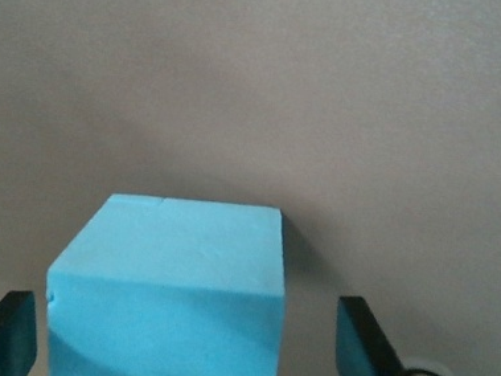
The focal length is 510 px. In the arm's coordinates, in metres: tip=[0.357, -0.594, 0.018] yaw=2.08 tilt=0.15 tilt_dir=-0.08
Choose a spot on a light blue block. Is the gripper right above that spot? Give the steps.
Light blue block: at (165, 327)
Going straight down, the gripper lands at: (187, 321)
Error right in the image ≈ 0.000 m
Error up in the image ≈ 0.021 m
Image right, in the arm's axes = (cos(yaw), sin(yaw)) = (cos(2.08), sin(2.08)) = (-0.487, 0.873)
Image up, in the arm's axes = (-sin(yaw), cos(yaw)) = (-0.873, -0.487)
Move = error right × image right + error up × image up = 0.000 × (-0.487, 0.873) + 0.021 × (-0.873, -0.487) = (-0.018, -0.010) m
Target = tip + move = (0.357, -0.594) + (-0.018, -0.010) = (0.339, -0.604) m
Distance to move = √((-0.018)² + (-0.010)²) = 0.021 m
Lined up (within 0.02 m)? 0.021 ≥ 0.02, so no
